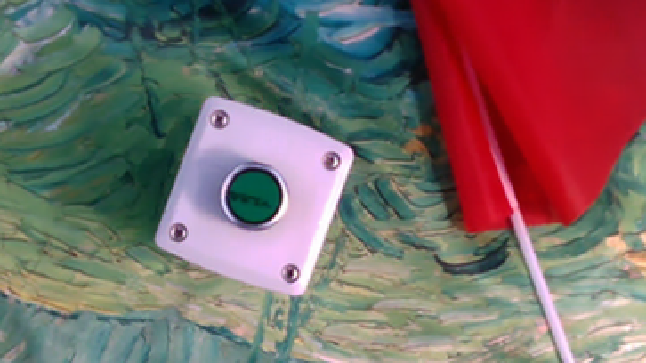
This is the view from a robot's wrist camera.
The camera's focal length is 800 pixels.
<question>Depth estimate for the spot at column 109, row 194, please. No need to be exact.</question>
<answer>The camera is 420 mm from the spot at column 109, row 194.</answer>
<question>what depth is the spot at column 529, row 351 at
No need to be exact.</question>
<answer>Its depth is about 433 mm.</answer>
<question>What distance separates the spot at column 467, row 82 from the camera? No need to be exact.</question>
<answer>Estimated at 428 mm.</answer>
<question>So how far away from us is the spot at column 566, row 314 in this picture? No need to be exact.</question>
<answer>Depth: 436 mm.</answer>
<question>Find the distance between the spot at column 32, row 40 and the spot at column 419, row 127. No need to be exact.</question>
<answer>I'd say 206 mm.</answer>
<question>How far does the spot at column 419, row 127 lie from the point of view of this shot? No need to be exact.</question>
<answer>The depth is 435 mm.</answer>
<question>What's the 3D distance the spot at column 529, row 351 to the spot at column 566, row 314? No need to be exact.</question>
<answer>About 29 mm apart.</answer>
